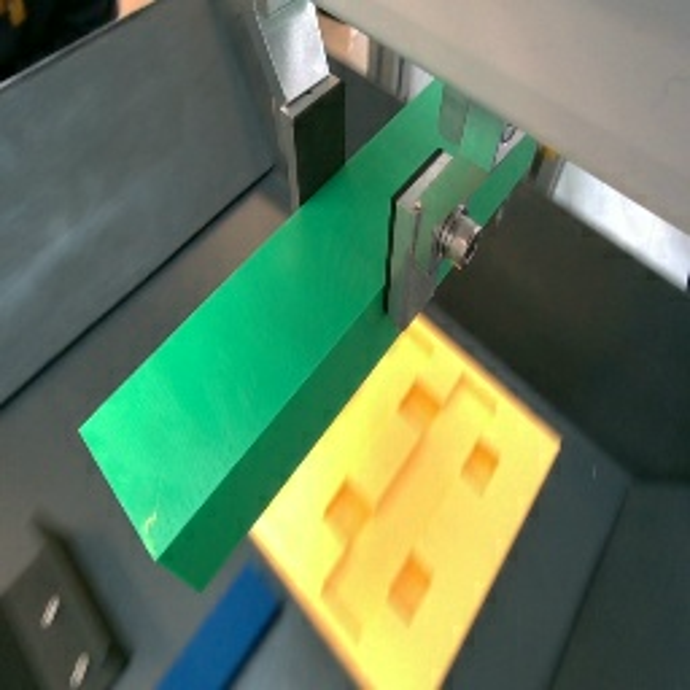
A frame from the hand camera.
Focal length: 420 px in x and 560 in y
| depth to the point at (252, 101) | 59.5cm. |
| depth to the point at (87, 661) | 35.2cm. |
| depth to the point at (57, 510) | 41.3cm. |
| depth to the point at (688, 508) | 36.5cm. |
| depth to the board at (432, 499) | 37.1cm. |
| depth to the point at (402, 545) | 35.5cm. |
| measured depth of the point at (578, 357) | 39.9cm. |
